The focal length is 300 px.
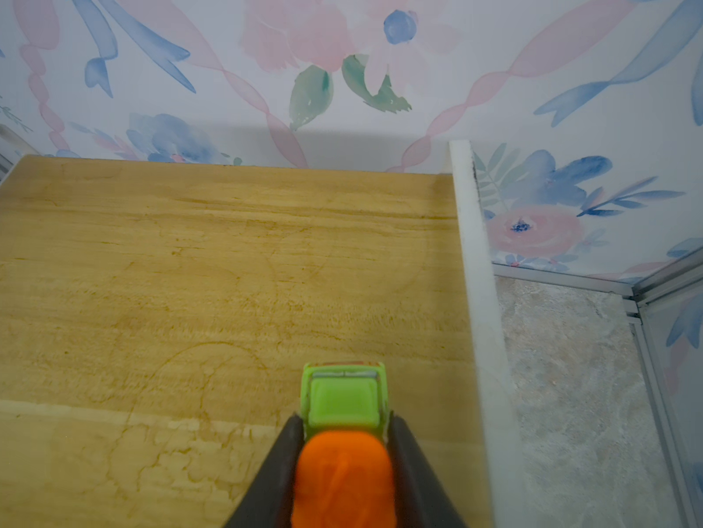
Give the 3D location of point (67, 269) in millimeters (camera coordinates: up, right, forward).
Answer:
(-3, -155, 158)

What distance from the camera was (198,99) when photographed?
377 millimetres

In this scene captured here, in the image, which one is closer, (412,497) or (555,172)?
(412,497)

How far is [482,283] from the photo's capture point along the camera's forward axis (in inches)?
4.94

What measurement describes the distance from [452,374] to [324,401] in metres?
0.073

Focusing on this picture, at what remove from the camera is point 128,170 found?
189 mm

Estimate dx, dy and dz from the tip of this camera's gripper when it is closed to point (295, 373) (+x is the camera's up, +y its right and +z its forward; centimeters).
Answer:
(0.4, -2.2, 3.9)

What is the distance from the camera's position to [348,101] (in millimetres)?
349

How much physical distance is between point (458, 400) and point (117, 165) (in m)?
0.240

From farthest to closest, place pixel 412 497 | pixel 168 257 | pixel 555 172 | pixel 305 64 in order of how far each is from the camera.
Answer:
pixel 555 172
pixel 305 64
pixel 168 257
pixel 412 497

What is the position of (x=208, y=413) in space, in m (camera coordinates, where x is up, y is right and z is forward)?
(-0.060, -0.062, 0.127)

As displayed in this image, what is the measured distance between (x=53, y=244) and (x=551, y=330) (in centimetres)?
59.7

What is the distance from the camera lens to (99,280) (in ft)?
0.509

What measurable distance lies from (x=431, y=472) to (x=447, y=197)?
14.2 cm

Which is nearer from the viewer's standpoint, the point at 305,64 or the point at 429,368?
the point at 429,368

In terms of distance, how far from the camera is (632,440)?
41.6 centimetres

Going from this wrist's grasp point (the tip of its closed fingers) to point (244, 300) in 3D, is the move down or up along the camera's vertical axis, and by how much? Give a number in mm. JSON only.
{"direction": "up", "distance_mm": 33}

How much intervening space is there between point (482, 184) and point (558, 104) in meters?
0.121

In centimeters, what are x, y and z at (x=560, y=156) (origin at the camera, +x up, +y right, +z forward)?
(12.1, 25.1, 36.1)

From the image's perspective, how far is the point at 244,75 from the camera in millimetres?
342

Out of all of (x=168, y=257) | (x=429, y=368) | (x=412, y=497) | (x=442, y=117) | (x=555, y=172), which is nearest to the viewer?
(x=412, y=497)

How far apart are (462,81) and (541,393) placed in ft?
1.359

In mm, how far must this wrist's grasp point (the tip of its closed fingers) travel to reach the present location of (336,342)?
48

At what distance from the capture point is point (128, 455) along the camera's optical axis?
0.120 metres

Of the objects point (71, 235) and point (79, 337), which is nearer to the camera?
point (79, 337)

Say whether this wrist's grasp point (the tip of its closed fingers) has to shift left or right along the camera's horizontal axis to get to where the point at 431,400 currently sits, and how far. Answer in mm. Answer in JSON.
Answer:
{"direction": "right", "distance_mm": 37}

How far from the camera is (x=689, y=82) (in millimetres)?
279
